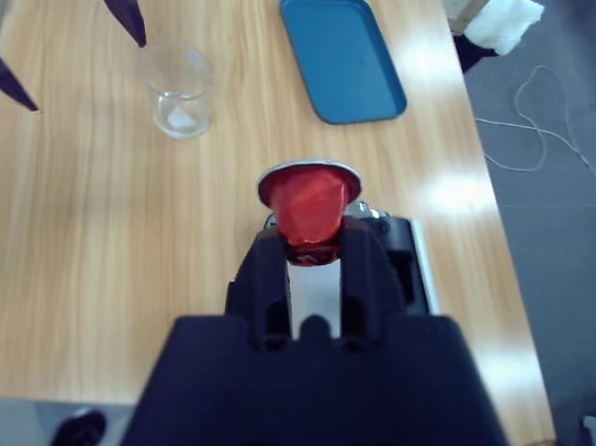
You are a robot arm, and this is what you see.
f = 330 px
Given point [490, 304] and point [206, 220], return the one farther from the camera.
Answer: point [490, 304]
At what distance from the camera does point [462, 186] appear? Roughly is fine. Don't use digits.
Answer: five hundred twenty-nine millimetres
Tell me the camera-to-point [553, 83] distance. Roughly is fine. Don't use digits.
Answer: one thousand nine hundred ninety-four millimetres
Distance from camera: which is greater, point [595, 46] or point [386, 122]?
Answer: point [595, 46]
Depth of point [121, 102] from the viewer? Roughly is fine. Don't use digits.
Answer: four hundred fifteen millimetres
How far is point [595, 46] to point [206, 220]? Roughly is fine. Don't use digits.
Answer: three thousand two hundred fifty-eight millimetres
